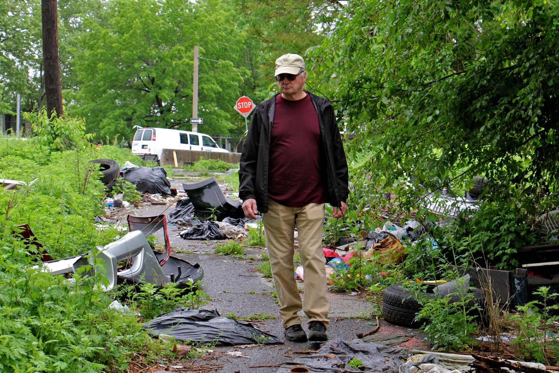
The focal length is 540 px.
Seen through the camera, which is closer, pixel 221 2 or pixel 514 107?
pixel 514 107

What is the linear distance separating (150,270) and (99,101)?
36.6 metres

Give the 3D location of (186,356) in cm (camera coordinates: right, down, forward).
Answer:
(-64, 116, 368)

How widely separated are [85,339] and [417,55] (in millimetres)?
4088

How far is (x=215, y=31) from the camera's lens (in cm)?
4019

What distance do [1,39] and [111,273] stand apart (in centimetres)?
5455

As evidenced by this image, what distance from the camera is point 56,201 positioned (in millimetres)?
6664

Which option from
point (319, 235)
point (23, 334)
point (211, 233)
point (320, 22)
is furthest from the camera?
point (320, 22)

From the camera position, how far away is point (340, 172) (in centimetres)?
436

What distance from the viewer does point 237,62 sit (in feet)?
147

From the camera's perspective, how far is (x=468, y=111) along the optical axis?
16.1 feet

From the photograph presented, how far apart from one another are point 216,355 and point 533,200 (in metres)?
4.00

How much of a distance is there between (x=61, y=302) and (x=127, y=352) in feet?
1.67

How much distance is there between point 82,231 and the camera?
18.6 ft

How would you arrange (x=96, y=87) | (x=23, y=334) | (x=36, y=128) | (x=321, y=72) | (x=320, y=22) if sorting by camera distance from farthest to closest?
(x=96, y=87)
(x=320, y=22)
(x=36, y=128)
(x=321, y=72)
(x=23, y=334)

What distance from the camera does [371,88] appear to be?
5.45 metres

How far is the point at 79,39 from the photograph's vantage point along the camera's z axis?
38.6 m

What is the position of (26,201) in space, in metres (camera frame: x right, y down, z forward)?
(-2.78, 0.17, 5.90)

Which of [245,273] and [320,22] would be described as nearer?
[245,273]

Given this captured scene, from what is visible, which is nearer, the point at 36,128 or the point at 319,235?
the point at 319,235

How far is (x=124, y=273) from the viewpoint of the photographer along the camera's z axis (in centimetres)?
484

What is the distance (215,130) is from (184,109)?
2.80 meters

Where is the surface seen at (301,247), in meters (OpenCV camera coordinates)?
(0.17, 0.49, 4.30)
